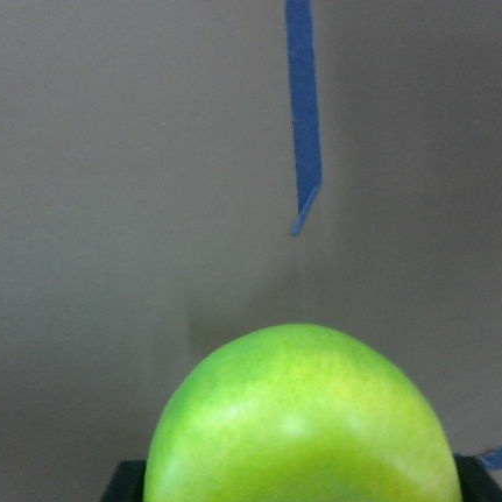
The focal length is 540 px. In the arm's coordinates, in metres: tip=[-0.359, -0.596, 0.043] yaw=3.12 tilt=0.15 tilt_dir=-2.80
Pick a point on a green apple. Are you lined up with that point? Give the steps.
Green apple: at (297, 447)
Where the gripper would land: (294, 475)
Error right in the image ≈ -0.006 m
Error up in the image ≈ 0.022 m
Image right, in the arm's axes = (cos(yaw), sin(yaw)) = (cos(3.12), sin(3.12)) = (-1.000, 0.022)
Image up, in the arm's axes = (-sin(yaw), cos(yaw)) = (-0.022, -1.000)
Move = error right · image right + error up · image up = -0.006 · (-1.000, 0.022) + 0.022 · (-0.022, -1.000) = (0.006, -0.022) m
Goal = tip + move = (-0.359, -0.596) + (0.006, -0.022) = (-0.353, -0.618) m
Length of the move = √(0.006² + (-0.022)²) = 0.023 m
Lined up (within 0.02 m)? 0.023 ≥ 0.02, so no
